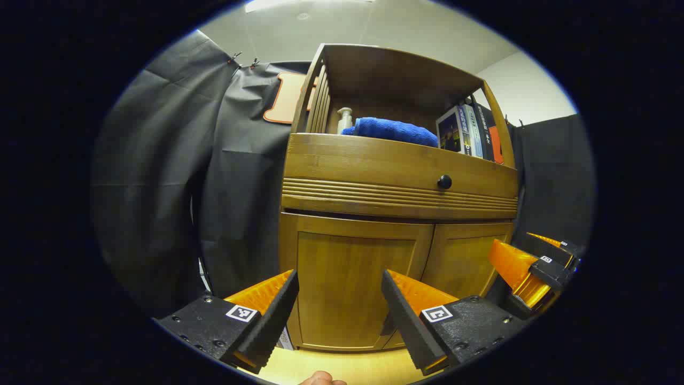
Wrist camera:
The distance from the camera to the surface at <342, 92> minus the distance to the surface at <379, 158> comes out to 36 centimetres.
The distance from the camera to the surface at <272, 107> minus the distance to the surface at <385, 242> comes out to 35 centimetres.
The distance from the camera to the surface at <213, 278> minus the distance to the surface at <351, 184> comes out to 19 centimetres.
